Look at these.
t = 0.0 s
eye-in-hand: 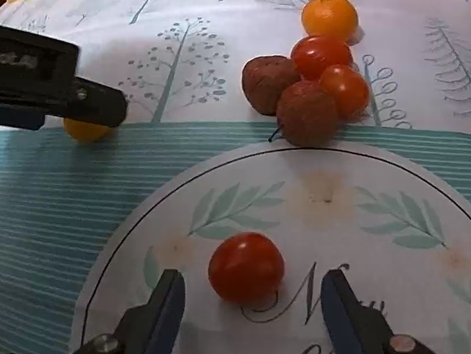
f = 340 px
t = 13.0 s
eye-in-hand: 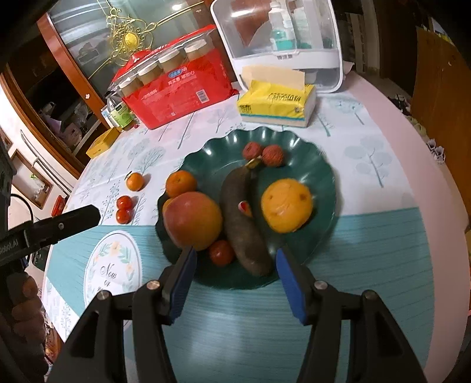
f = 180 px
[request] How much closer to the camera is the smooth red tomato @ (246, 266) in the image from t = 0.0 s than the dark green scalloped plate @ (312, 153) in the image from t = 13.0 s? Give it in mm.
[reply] 99
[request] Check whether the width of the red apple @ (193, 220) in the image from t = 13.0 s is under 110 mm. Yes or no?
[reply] yes
